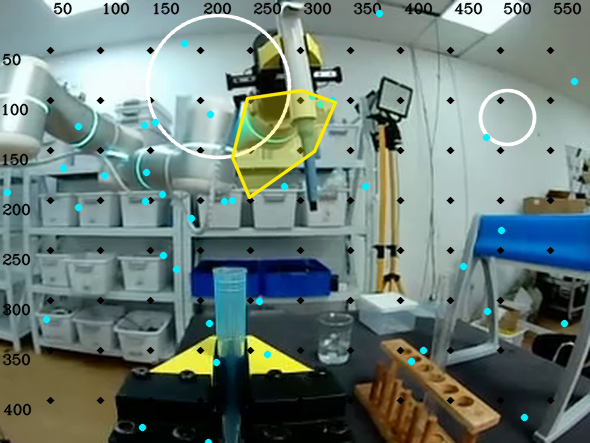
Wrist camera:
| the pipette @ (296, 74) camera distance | 0.3 m. |
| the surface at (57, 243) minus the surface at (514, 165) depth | -0.8 m. |
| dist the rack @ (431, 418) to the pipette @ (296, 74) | 0.4 m. |
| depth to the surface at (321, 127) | 2.1 m. |
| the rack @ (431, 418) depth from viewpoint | 0.3 m. |
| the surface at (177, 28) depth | 2.3 m. |
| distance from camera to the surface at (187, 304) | 1.9 m. |
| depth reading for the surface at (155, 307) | 2.2 m. |
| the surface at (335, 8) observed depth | 2.2 m. |
